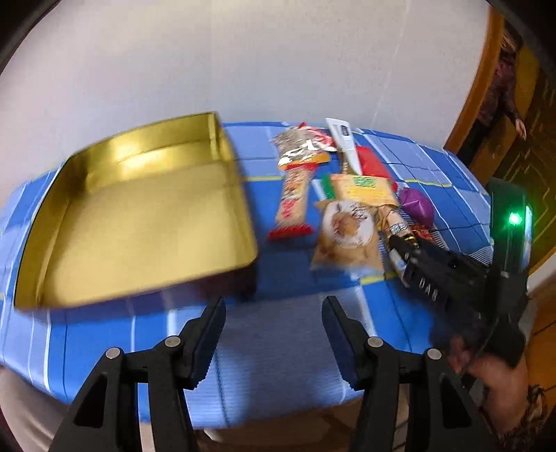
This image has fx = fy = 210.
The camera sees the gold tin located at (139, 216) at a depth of 22 centimeters.
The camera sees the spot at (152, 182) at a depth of 25 centimeters.
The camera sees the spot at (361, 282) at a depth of 20 centimeters.
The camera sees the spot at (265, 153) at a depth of 30 centimeters.
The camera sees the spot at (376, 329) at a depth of 17 centimeters.
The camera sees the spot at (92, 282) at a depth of 16 centimeters.
